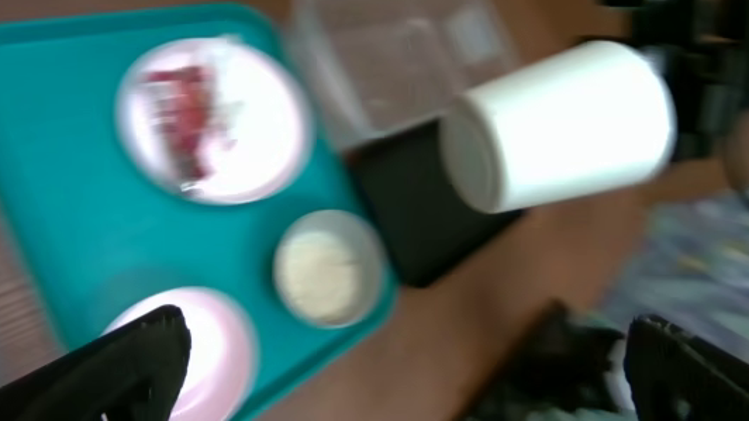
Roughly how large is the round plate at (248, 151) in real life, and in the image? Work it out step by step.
Real span ≈ 19.2 cm
Edges: (117, 120), (309, 120)
Apparent span = 309 - 117 = 192 px
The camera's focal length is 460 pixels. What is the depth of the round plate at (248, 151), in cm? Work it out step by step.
Distance = focal length × real span / apparent span = 460 × 19.2 / 192 = 46.0 cm
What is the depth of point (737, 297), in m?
0.935
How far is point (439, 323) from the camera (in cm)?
58.5
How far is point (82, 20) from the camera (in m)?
0.430
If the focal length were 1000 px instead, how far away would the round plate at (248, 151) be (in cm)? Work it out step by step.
Distance = focal length × real span / apparent span = 1000 × 19.2 / 192 = 100.0 cm
